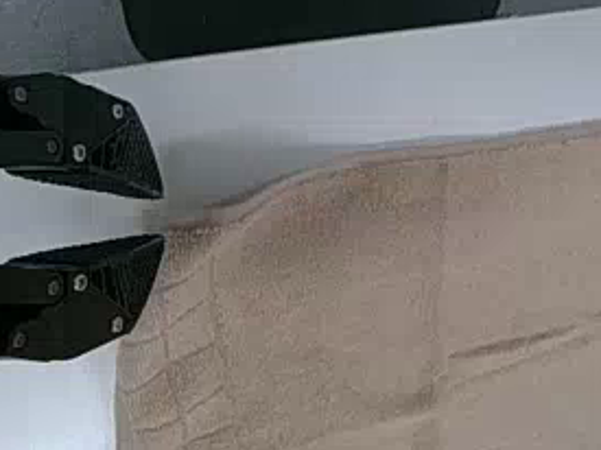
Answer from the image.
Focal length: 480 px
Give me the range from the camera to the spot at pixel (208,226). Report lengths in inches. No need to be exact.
approx. 10in
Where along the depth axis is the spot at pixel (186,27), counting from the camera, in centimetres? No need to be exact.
approx. 63cm
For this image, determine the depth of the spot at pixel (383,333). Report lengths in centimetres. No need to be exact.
approx. 30cm
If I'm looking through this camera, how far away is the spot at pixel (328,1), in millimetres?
approx. 682mm
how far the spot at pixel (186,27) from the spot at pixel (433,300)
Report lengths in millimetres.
approx. 511mm
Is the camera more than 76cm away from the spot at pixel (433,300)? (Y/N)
N
